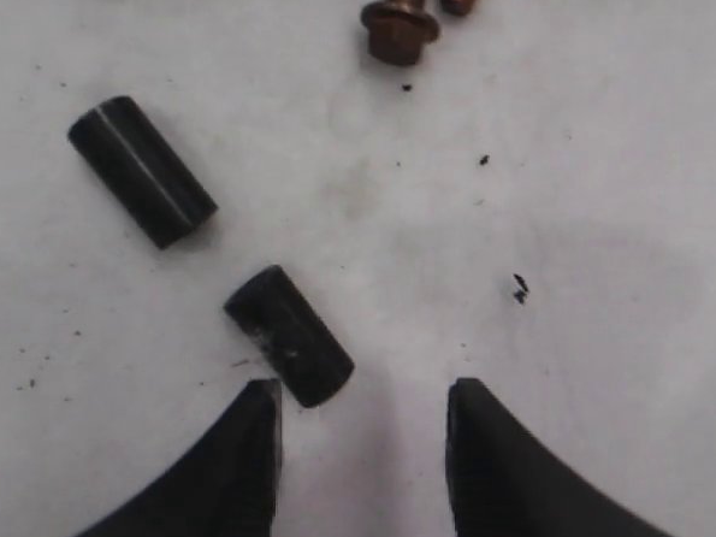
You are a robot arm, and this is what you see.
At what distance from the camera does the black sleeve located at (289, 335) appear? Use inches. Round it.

6

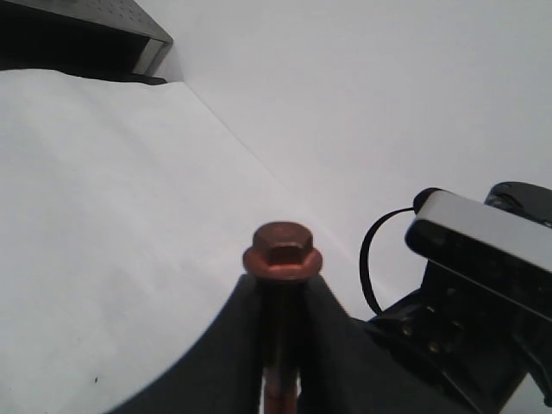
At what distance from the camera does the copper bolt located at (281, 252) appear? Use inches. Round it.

4

